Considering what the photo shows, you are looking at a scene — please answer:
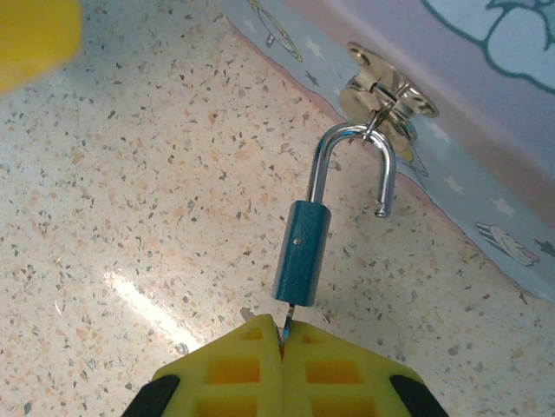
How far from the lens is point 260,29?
0.367ft

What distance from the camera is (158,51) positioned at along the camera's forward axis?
14.7 cm

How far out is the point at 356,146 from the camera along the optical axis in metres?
0.131

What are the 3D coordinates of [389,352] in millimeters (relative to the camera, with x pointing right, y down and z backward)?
(41, 52, -124)

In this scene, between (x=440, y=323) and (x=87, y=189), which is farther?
(x=87, y=189)

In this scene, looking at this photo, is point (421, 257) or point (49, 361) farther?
point (49, 361)

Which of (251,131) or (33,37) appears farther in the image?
(251,131)

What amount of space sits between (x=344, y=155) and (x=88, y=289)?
12.1cm

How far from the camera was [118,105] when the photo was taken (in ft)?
0.486

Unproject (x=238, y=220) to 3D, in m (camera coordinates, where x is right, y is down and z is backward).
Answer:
(-0.016, 0.003, -0.136)

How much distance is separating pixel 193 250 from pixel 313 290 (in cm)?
7.3

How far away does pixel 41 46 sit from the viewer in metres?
0.087

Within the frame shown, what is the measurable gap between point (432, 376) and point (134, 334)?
11.7 centimetres

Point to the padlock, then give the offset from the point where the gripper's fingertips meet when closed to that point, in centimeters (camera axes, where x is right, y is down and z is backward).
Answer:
(302, 252), offset (0.4, -2.5, 1.4)

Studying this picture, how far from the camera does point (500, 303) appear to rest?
0.392 ft

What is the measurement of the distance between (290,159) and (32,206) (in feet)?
0.388

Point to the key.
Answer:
(284,323)

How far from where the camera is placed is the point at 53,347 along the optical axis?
146 mm

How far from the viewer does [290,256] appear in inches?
3.11
